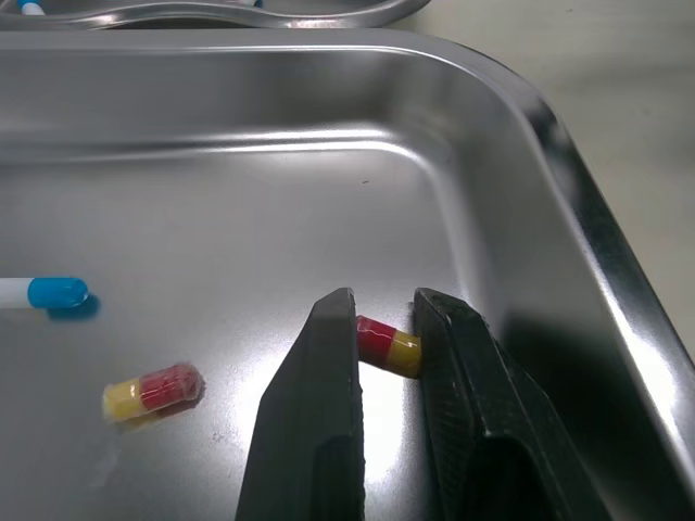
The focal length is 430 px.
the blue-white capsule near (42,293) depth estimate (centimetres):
9.7
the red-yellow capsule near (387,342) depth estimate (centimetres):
9.5
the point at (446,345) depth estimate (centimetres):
7.5
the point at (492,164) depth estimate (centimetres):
11.1
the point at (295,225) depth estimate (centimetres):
11.4
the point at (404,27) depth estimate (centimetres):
16.1
